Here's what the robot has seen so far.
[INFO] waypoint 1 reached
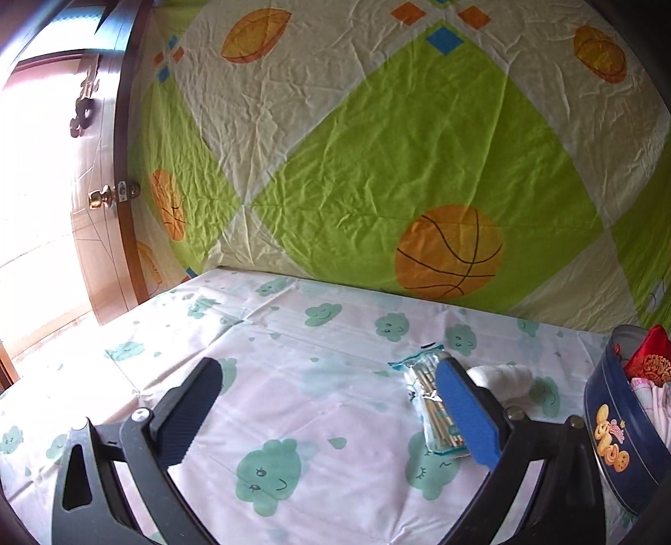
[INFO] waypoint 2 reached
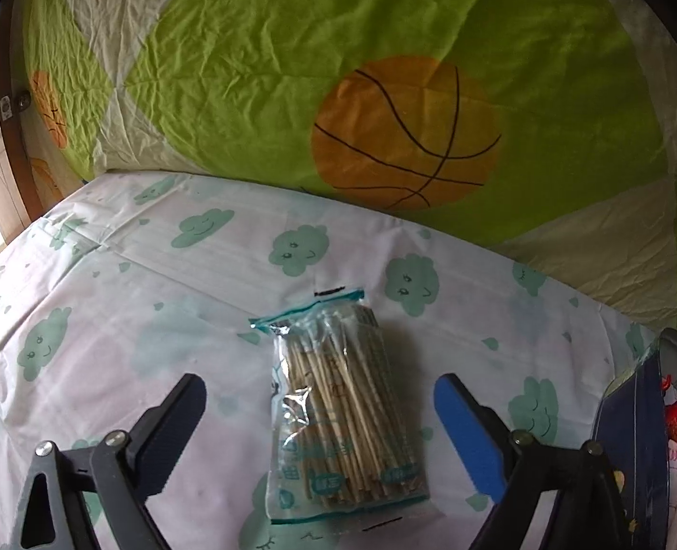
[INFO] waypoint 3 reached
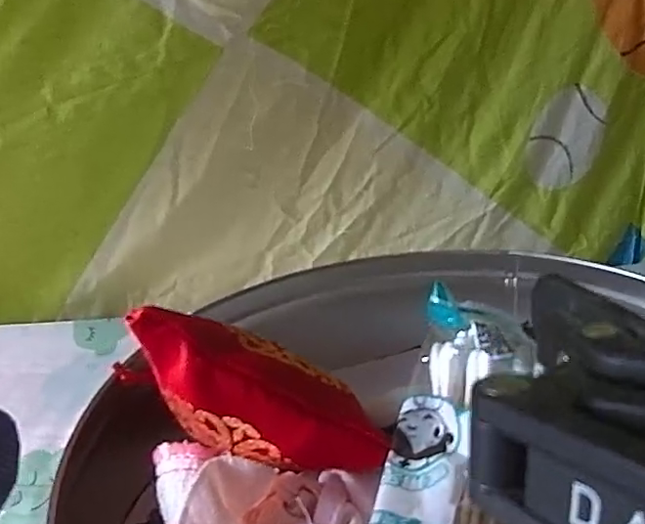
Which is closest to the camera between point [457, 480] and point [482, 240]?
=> point [457, 480]
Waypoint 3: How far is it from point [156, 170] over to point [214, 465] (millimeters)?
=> 237
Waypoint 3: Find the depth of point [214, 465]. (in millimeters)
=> 142
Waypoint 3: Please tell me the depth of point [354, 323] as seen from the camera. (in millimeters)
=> 296
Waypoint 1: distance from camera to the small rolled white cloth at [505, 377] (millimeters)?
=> 171
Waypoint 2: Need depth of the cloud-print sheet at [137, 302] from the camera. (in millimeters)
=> 168
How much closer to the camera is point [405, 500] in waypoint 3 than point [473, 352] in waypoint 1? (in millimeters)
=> 124
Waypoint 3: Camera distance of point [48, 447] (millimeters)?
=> 266
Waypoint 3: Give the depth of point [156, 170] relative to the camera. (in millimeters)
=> 342
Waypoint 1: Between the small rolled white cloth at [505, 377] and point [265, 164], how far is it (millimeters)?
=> 401
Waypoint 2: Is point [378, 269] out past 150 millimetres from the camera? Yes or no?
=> Yes
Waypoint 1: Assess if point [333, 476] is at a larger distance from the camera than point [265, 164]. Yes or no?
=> No
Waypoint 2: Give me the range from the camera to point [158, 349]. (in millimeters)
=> 145
